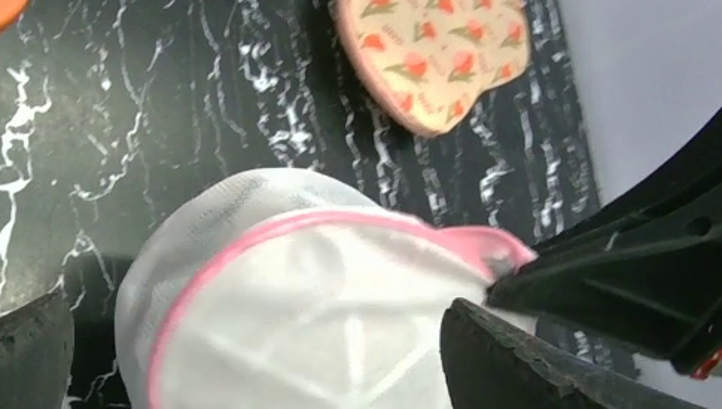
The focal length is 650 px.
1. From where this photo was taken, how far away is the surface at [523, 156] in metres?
0.764 m, roughly.
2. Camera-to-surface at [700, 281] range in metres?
About 0.273 m.
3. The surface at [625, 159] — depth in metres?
Estimated at 0.920 m.
